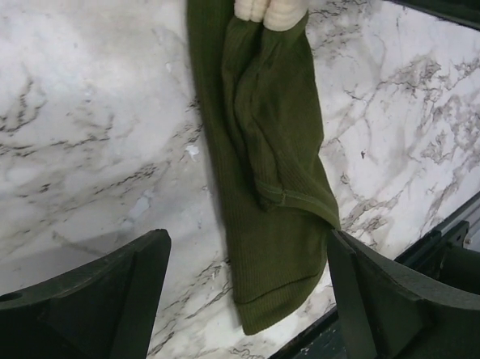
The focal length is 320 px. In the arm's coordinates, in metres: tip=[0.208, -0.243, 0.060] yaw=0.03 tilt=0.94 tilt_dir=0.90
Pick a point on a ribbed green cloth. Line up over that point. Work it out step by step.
Ribbed green cloth: pixel (252, 70)
Spot straight below the gripper: (194, 217)
Offset right in the picture ≈ 0.022 m
Offset up in the picture ≈ 0.080 m
Picture right, in the arm's axes = (cos(yaw), sin(yaw)) = (cos(0.03), sin(0.03)) = (1.000, 0.030)
Picture up, in the arm's axes = (-sin(yaw), cos(yaw)) = (-0.030, 1.000)
Move = offset right * picture right + offset up * picture up = 0.022 * (1.000, 0.030) + 0.080 * (-0.030, 1.000) = (0.020, 0.081) m
Goal = tip + move = (0.208, -0.243) + (0.020, 0.081) = (0.228, -0.162) m
Distance to move = sqrt(0.020^2 + 0.081^2) = 0.083 m
Lined up before moving (within 0.02 m)? 0.083 >= 0.02, so no
